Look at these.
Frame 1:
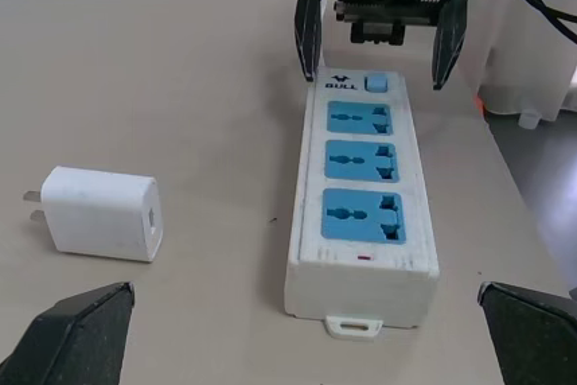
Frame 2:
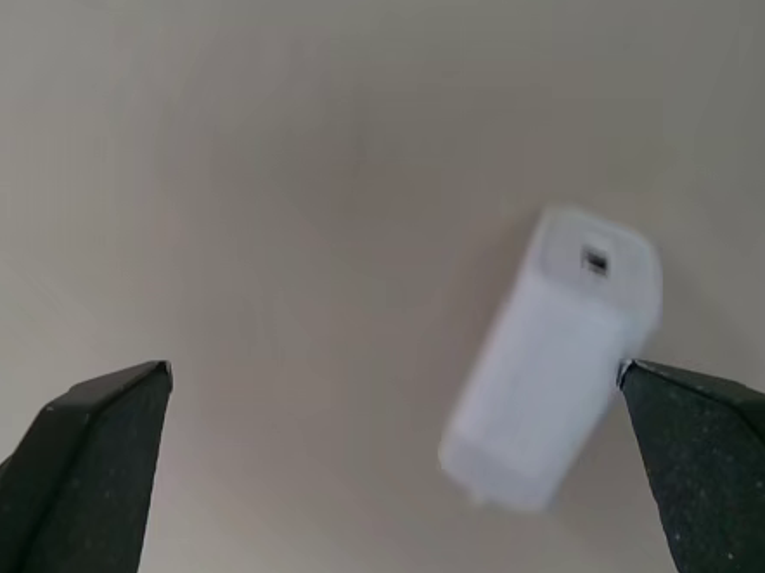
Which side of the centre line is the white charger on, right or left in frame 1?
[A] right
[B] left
[B] left
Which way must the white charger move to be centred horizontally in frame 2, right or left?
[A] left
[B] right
[A] left
